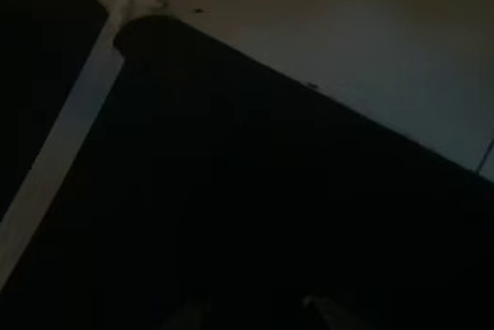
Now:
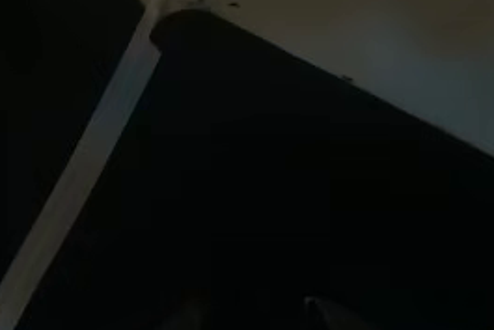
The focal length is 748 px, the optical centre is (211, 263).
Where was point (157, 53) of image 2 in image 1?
[121, 58]
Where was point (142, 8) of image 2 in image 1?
[106, 13]
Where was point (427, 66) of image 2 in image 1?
[392, 74]
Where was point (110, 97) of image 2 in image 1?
[74, 103]
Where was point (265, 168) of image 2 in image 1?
[230, 175]
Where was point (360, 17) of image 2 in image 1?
[325, 25]
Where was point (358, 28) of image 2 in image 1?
[323, 36]
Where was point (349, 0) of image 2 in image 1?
[314, 8]
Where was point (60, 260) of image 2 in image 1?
[22, 267]
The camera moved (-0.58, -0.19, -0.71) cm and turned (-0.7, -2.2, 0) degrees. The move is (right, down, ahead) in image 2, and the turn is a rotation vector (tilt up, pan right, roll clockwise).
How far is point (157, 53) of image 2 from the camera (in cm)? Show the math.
In image 1: (121, 58)
Lens distortion: small
With the camera's turn undone = (121, 58) rotated by (0.7, 2.2, 0) degrees = (150, 49)
Disparity in x = 150 - 157 = -7 px, too small to triangulate
Depth by eye: about 70.8 cm
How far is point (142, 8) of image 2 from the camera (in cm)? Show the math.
In image 1: (106, 13)
Lens distortion: small
With the camera's turn undone = (106, 13) rotated by (0.7, 2.2, 0) degrees = (135, 4)
Disparity in x = 135 - 142 = -7 px, too small to triangulate
Depth by eye: about 71.2 cm
